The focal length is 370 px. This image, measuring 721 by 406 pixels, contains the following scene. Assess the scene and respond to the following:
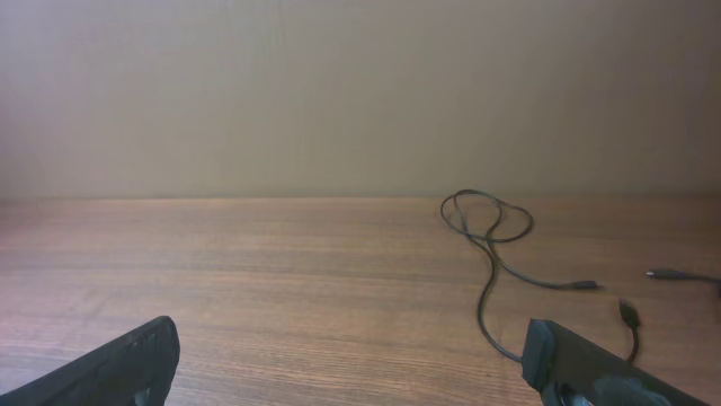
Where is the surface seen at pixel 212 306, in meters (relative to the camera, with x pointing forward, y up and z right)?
(0.409, -0.117, -0.162)

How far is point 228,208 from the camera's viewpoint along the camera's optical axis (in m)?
0.654

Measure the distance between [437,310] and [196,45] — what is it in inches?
21.57

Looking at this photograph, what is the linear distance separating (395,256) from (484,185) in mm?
236

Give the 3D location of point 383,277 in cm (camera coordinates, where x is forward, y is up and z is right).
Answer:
(43.0, -8.9, 3.1)

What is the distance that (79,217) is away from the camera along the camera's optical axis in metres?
0.677

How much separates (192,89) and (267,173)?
19.0 centimetres

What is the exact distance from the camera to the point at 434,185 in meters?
0.623

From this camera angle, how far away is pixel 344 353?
0.331 m

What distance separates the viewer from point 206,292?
432 mm

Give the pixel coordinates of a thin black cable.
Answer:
[495, 254]

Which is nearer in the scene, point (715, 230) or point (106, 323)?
point (106, 323)

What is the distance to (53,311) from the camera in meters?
0.423

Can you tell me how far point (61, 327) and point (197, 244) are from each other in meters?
0.185

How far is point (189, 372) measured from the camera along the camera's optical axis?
326mm

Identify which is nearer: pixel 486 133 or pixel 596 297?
pixel 596 297

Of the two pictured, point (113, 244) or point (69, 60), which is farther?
point (69, 60)

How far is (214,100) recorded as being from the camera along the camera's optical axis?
628 millimetres
